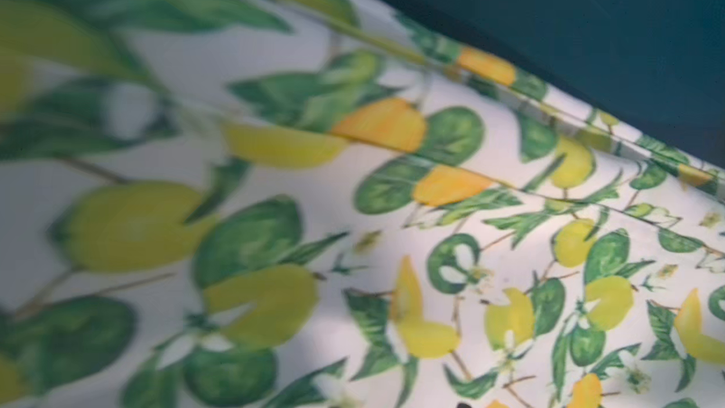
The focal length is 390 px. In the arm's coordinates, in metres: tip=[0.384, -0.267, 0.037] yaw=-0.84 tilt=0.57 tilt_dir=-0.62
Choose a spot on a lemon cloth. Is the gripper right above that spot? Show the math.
Lemon cloth: at (214, 207)
Spot straight below the gripper: (379, 364)
Gap right in the picture ≈ -0.032 m
Gap up in the picture ≈ 0.049 m
Picture right, in the arm's axes = (cos(yaw), sin(yaw)) = (cos(-0.84), sin(-0.84)) = (0.667, -0.745)
Picture up, in the arm's axes = (-sin(yaw), cos(yaw)) = (0.745, 0.667)
Move = gap right × picture right + gap up × picture up = -0.032 × (0.667, -0.745) + 0.049 × (0.745, 0.667) = (0.015, 0.057) m
Goal = tip + move = (0.384, -0.267) + (0.015, 0.057) = (0.399, -0.210) m
Length of the move = √(0.015² + 0.057²) = 0.059 m
Lined up (within 0.02 m)? 0.059 ≥ 0.02, so no
